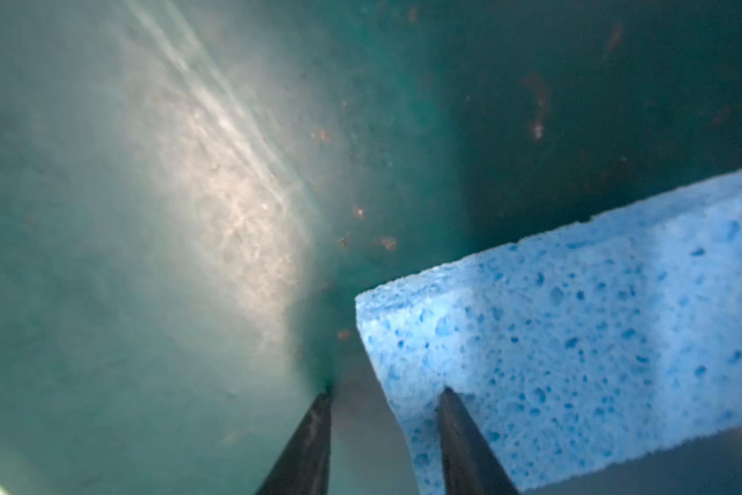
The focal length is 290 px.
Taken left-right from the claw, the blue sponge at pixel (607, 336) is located 2.7 inches right.
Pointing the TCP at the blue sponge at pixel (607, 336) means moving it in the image up.
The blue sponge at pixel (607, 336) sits 3.4 inches from the camera.
